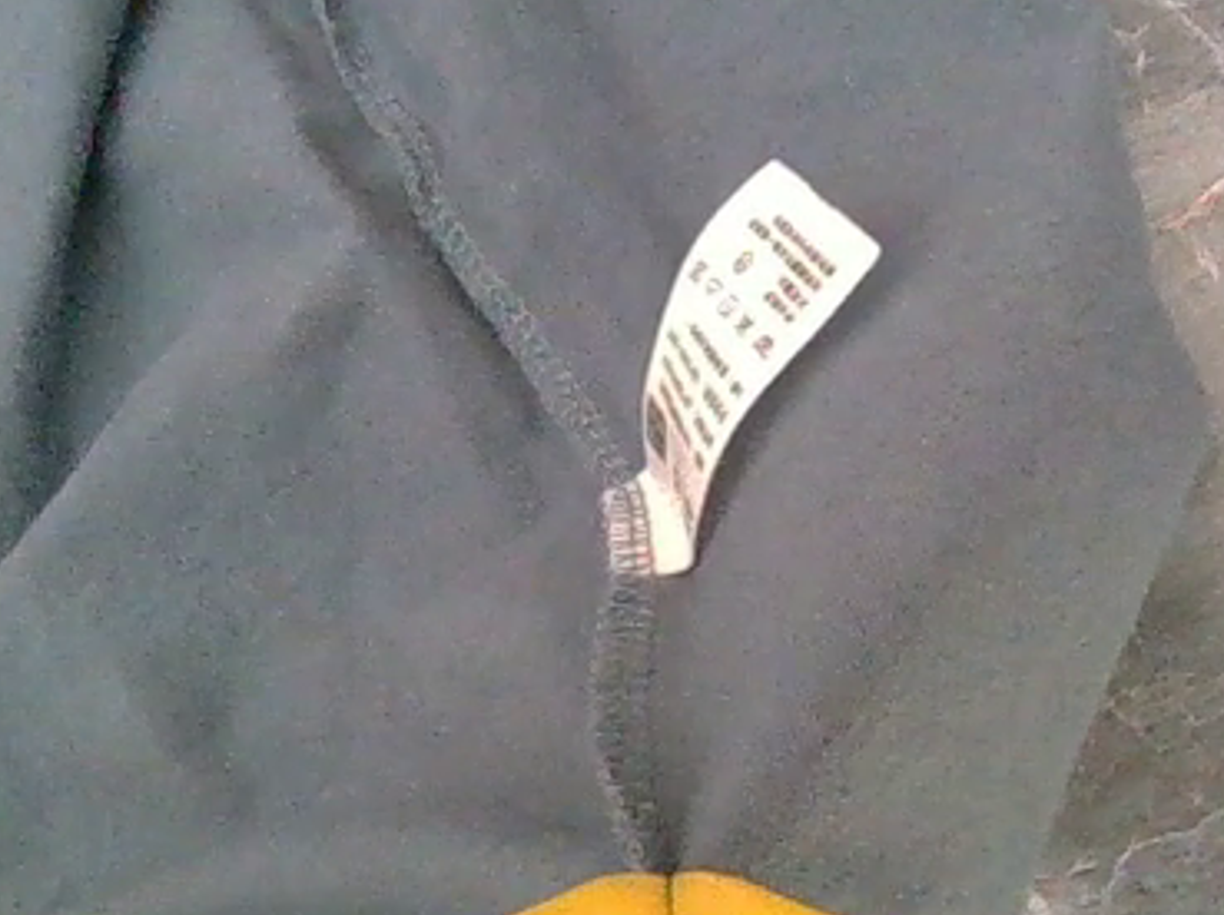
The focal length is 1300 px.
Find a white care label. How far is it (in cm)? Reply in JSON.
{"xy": [777, 260], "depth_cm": 18.0}
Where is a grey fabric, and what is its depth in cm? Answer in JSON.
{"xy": [180, 111], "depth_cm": 22.2}
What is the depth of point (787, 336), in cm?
17.6
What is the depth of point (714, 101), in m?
0.201
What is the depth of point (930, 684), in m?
0.159
